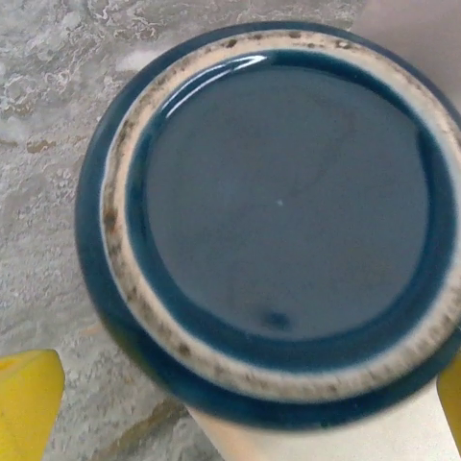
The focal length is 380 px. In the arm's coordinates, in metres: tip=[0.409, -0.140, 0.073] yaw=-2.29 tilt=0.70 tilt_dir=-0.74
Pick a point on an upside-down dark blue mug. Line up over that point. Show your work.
Upside-down dark blue mug: pixel (282, 206)
Going straight down, the gripper lands at: (250, 372)
Gap right in the image: about 0.006 m
Gap up in the image: about 0.033 m
Image right, in the arm's axes = (cos(yaw), sin(yaw)) = (cos(-2.29), sin(-2.29)) = (-0.659, -0.752)
Image up, in the arm's axes = (-sin(yaw), cos(yaw)) = (0.752, -0.659)
Move = gap right * image right + gap up * image up = 0.006 * (-0.659, -0.752) + 0.033 * (0.752, -0.659) = (0.021, -0.026) m
New position = tip + move = (0.409, -0.140) + (0.021, -0.026) = (0.430, -0.166) m
Distance to move = sqrt(0.021^2 + (-0.026)^2) = 0.033 m
Lined up to begin with (within 0.02 m)? 0.033 >= 0.02, so no
